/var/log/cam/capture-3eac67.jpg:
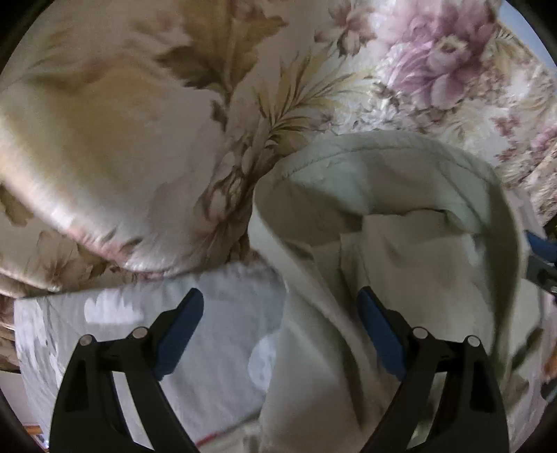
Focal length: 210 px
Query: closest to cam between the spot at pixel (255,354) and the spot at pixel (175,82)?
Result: the spot at pixel (175,82)
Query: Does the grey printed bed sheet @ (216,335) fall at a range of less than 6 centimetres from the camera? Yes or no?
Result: no
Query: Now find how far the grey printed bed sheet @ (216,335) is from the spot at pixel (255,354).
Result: 3.1 centimetres
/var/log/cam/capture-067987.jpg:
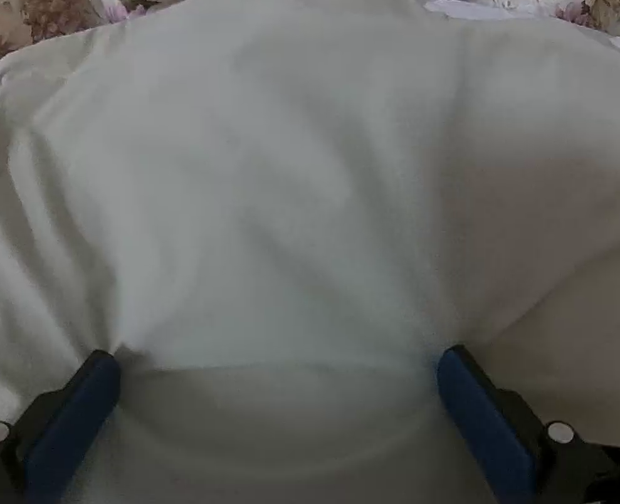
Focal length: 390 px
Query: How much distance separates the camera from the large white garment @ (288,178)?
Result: 10.2 centimetres
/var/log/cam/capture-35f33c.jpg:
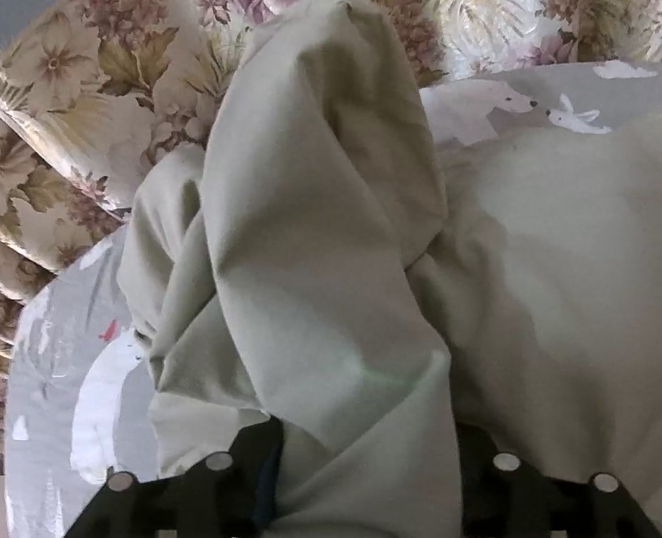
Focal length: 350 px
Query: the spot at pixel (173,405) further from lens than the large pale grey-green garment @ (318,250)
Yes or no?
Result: yes
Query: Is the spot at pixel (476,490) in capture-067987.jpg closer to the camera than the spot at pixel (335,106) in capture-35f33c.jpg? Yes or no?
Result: yes
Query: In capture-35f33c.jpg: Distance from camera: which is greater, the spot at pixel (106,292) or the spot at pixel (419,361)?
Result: the spot at pixel (106,292)
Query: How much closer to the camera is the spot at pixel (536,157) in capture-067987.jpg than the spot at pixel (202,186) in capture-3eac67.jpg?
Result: 2.9 centimetres
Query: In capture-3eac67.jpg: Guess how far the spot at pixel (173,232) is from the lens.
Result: 12.9 centimetres
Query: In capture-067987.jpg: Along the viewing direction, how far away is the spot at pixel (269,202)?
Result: 10.2 centimetres
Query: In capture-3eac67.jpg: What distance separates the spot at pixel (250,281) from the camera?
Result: 15.0 centimetres
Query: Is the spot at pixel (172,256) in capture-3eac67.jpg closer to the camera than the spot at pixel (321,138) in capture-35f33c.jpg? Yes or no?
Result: no
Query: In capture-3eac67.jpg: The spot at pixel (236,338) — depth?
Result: 13.3 centimetres
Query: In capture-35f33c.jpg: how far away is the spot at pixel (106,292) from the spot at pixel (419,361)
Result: 32.6 centimetres
